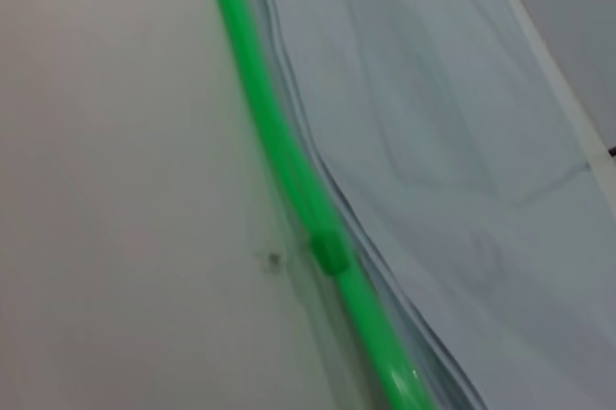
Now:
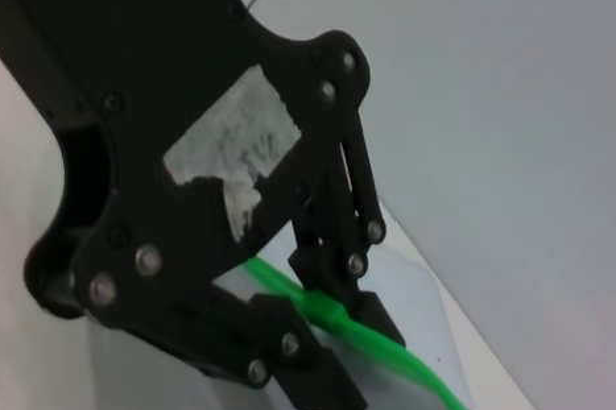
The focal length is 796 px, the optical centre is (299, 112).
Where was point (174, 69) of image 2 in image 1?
out of view
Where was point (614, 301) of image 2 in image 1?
out of view
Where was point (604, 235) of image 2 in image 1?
out of view
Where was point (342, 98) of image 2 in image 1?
out of view
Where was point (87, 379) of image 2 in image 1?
out of view
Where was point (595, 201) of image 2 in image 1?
out of view
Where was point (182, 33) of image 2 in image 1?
out of view
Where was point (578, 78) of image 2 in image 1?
out of view
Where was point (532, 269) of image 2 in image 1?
out of view
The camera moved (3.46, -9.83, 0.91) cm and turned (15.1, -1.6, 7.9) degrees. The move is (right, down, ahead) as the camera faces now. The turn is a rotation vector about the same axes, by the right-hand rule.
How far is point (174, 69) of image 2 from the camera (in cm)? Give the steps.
In image 1: out of view, so can't triangulate
Depth ≈ 14.5 cm
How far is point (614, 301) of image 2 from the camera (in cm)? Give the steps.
In image 1: out of view, so can't triangulate
Depth ≈ 44.4 cm
